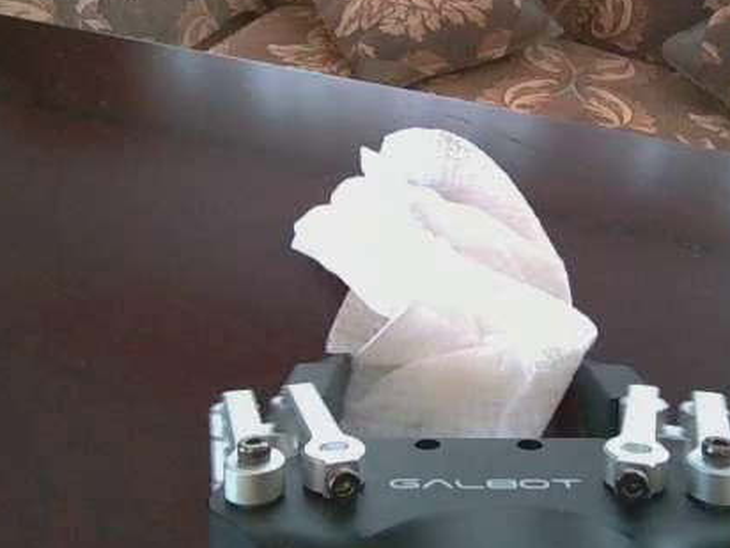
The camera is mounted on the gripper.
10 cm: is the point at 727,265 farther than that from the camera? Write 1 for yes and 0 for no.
1
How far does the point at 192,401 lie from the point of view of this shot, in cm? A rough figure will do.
The camera is 22 cm from the point at 192,401.
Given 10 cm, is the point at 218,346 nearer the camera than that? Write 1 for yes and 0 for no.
0
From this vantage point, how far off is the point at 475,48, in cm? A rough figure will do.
Roughly 107 cm from the viewpoint.
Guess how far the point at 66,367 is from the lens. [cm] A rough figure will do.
I'd estimate 23 cm.
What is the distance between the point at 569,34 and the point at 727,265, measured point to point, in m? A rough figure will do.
About 1.07 m apart.
